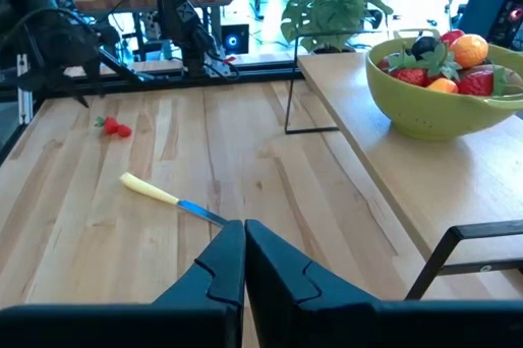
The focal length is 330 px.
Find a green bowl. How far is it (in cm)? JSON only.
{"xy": [430, 115], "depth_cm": 28.8}
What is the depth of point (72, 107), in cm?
73.5
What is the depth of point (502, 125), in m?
0.36
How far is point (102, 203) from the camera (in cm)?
50.0
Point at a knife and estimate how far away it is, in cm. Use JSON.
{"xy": [136, 184], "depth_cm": 51.3}
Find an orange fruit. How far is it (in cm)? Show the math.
Pixel: (469, 47)
Edges: (464, 36), (477, 65)
Span in the image = √((477 - 464)² + (65 - 36)²) = 32 px
Real span ≈ 2.8 cm
Depth = focal length · real span / span in the image = 330 · 2.8 / 32 = 28.9 cm
